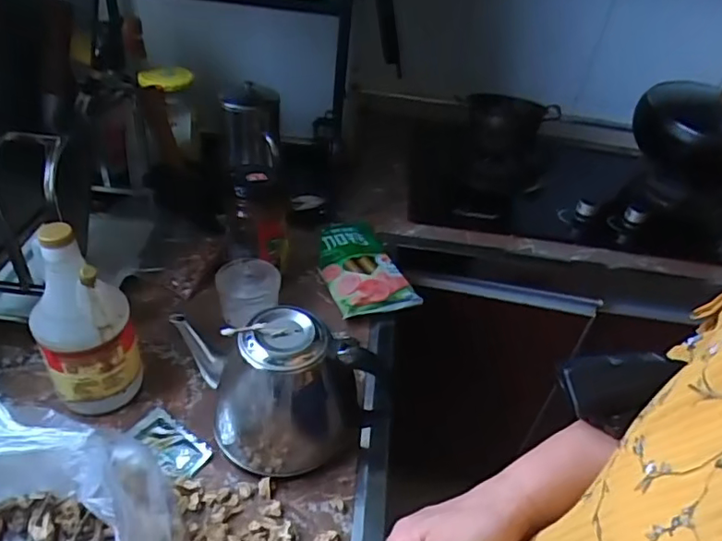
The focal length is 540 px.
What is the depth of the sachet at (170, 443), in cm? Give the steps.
Endpoints: (143, 416), (199, 471)
Physical size ~ 8.1 cm
Size in pixels = sqrt((199 - 143)**2 + (471 - 416)**2) = 78 px
Distance from the camera = focal length * physical size / size in pixels = 540 * 8.1 / 78 = 56.1 cm
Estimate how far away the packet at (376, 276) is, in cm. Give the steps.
Endpoints: (337, 223), (385, 312)
Physical size ~ 15.1 cm
Size in pixels = sqrt((385 - 337)**2 + (312 - 223)**2) = 101 px
Distance from the camera = focal length * physical size / size in pixels = 540 * 15.1 / 101 = 80.7 cm
